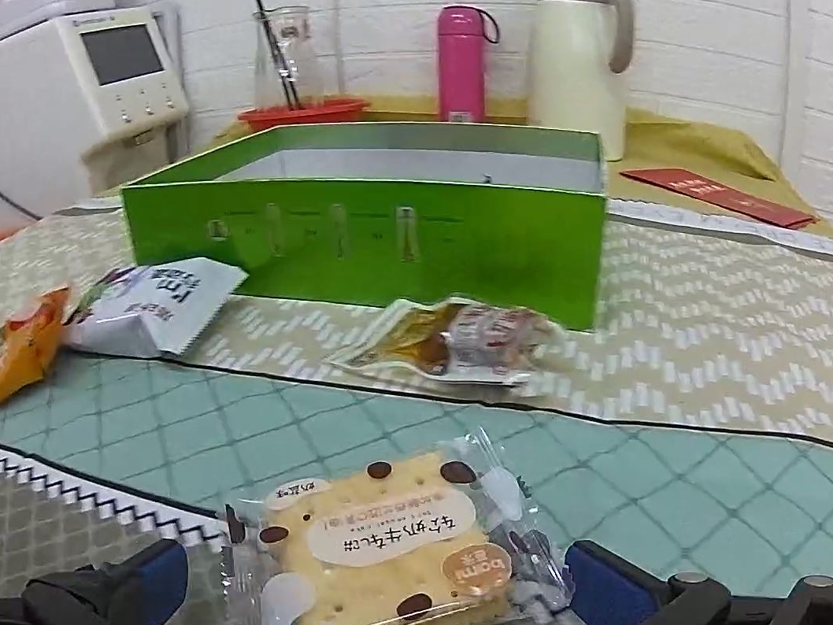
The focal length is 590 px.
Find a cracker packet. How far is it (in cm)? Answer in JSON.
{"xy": [399, 552], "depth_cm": 14.0}
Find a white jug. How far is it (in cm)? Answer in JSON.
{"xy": [583, 20], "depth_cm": 57.0}
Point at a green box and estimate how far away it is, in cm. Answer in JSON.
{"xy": [364, 212], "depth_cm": 27.9}
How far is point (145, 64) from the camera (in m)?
0.79
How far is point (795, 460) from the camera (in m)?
0.18
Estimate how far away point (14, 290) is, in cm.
39.5
